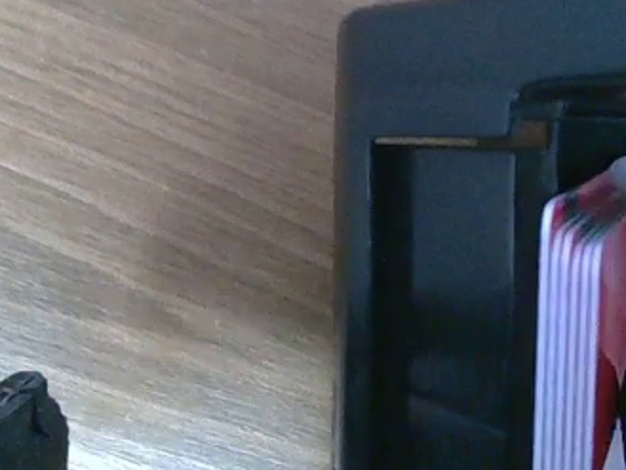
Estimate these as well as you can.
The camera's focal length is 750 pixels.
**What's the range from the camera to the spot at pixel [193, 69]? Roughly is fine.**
Around 11 cm.

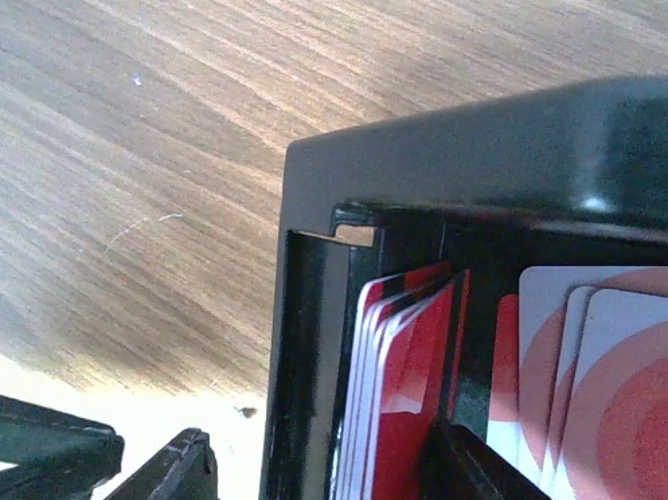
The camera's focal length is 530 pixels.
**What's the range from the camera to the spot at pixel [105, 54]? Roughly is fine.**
Around 13 cm.

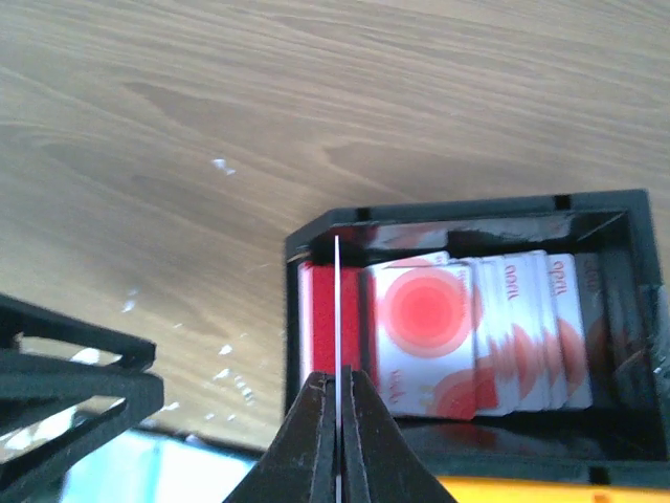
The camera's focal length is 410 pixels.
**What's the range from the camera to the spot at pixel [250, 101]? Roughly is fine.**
Around 31 cm.

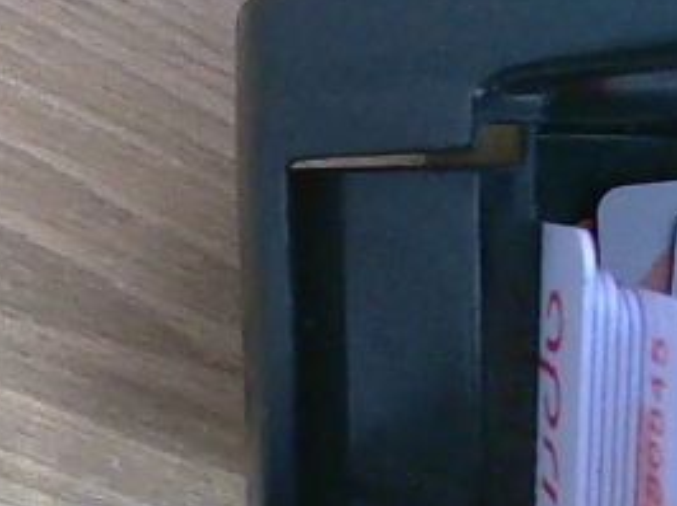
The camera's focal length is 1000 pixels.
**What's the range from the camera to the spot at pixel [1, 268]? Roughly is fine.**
Around 11 cm.

